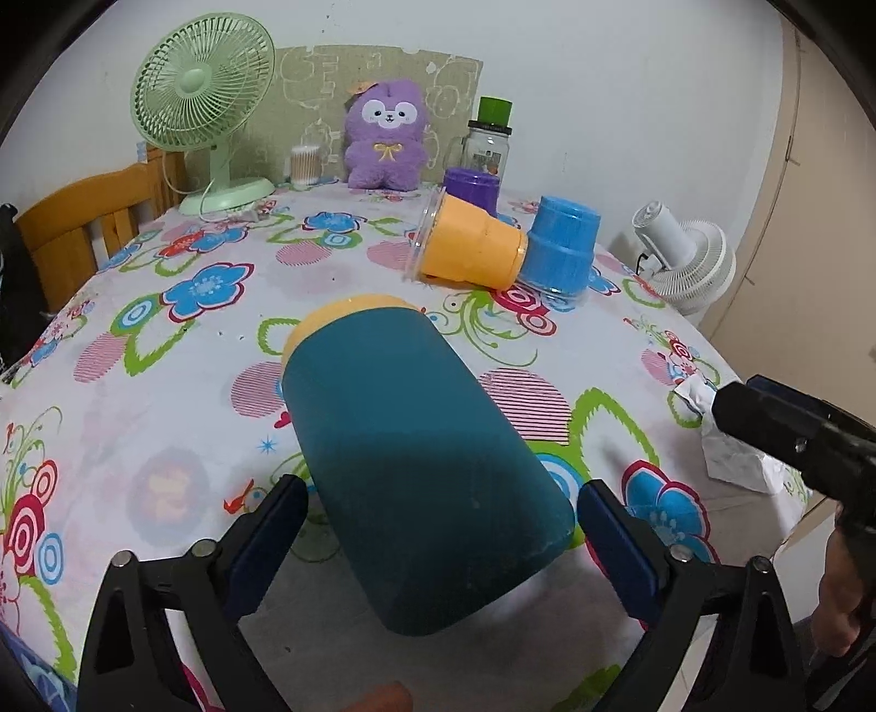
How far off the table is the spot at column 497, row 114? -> Its height is 16.0cm.
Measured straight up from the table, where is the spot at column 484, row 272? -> It's 2.1cm up.
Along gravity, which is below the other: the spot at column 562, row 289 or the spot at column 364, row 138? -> It's the spot at column 562, row 289.
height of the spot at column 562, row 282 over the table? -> It's 2.1cm up.
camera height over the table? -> The camera is at 12.3cm.
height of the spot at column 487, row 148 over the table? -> It's 9.5cm up.
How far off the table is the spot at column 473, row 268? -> Its height is 2.3cm.
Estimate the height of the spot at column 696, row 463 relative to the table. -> Its height is 0.0cm.
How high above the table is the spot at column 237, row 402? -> It's 0.0cm up.
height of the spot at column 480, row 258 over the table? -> It's 3.3cm up.
